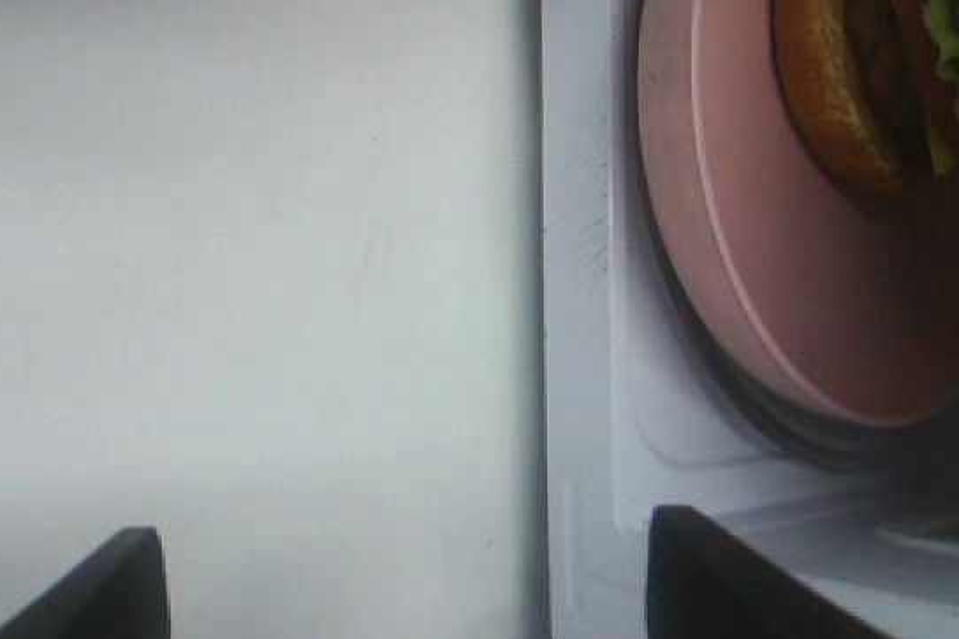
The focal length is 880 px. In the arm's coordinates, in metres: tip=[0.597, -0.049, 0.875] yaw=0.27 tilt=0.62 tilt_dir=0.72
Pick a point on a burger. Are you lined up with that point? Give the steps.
Burger: pixel (863, 27)
Spot straight below the gripper: (115, 422)
Offset right in the picture ≈ 0.210 m
Offset up in the picture ≈ 0.113 m
Picture right, in the arm's axes = (cos(yaw), sin(yaw)) = (cos(0.27), sin(0.27)) = (0.964, 0.267)
Picture up, in the arm's axes = (-sin(yaw), cos(yaw)) = (-0.267, 0.964)
Move = offset right × picture right + offset up × picture up = 0.210 × (0.964, 0.267) + 0.113 × (-0.267, 0.964) = (0.172, 0.165) m
New position = tip + move = (0.597, -0.049) + (0.172, 0.165) = (0.769, 0.116) m
Length of the move = √(0.172² + 0.165²) = 0.238 m
Lined up (within 0.02 m)? 0.238 ≥ 0.02, so no
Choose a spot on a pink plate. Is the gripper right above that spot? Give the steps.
Pink plate: pixel (824, 284)
Spot straight below the gripper: (115, 422)
Offset right in the picture ≈ 0.231 m
Offset up in the picture ≈ 0.034 m
Picture right, in the arm's axes = (cos(yaw), sin(yaw)) = (cos(0.27), sin(0.27)) = (0.964, 0.267)
Picture up, in the arm's axes = (-sin(yaw), cos(yaw)) = (-0.267, 0.964)
Move = offset right × picture right + offset up × picture up = 0.231 × (0.964, 0.267) + 0.034 × (-0.267, 0.964) = (0.214, 0.094) m
New position = tip + move = (0.597, -0.049) + (0.214, 0.094) = (0.811, 0.045) m
Length of the move = √(0.214² + 0.094²) = 0.234 m
Lined up (within 0.02 m)? 0.234 ≥ 0.02, so no
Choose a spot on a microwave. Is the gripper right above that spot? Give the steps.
Microwave: pixel (815, 528)
Spot straight below the gripper: (115, 422)
Offset right in the picture ≈ 0.221 m
Offset up in the picture ≈ -0.050 m
Picture right, in the arm's axes = (cos(yaw), sin(yaw)) = (cos(0.27), sin(0.27)) = (0.964, 0.267)
Picture up, in the arm's axes = (-sin(yaw), cos(yaw)) = (-0.267, 0.964)
Move = offset right × picture right + offset up × picture up = 0.221 × (0.964, 0.267) + (-0.050) × (-0.267, 0.964) = (0.226, 0.011) m
New position = tip + move = (0.597, -0.049) + (0.226, 0.011) = (0.823, -0.038) m
Length of the move = √(0.226² + 0.011²) = 0.226 m
Lined up (within 0.02 m)? 0.226 ≥ 0.02, so no
